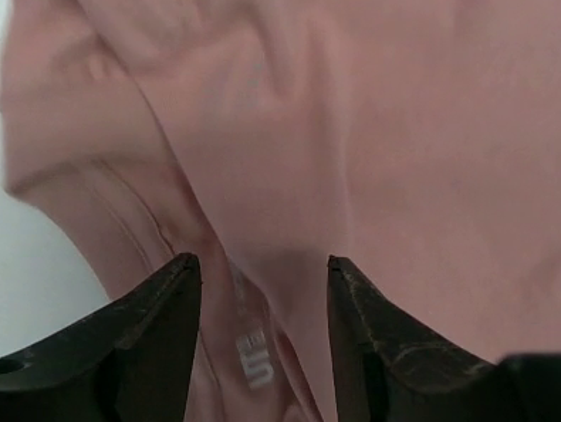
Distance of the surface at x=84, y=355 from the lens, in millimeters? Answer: 81mm.
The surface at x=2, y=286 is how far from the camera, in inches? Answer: 7.5in.
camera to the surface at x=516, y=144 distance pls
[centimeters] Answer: 20.3cm.
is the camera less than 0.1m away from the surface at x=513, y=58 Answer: Nope.
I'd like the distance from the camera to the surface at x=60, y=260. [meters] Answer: 0.190m.
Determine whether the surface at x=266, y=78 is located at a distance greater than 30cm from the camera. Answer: Nope.
